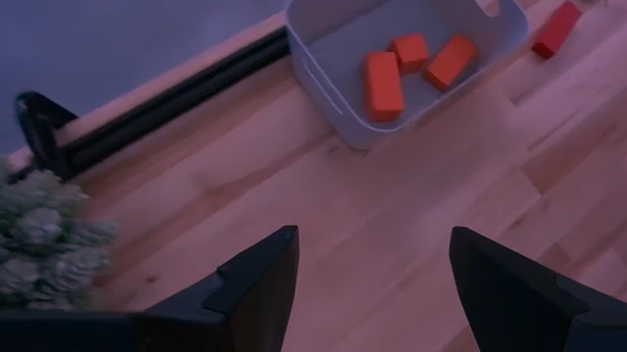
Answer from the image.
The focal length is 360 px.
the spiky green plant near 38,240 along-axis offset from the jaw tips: 8.4 centimetres
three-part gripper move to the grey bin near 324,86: 3.1 centimetres to the left, 2.9 centimetres up, 21.4 centimetres forward
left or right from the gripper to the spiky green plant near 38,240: Left
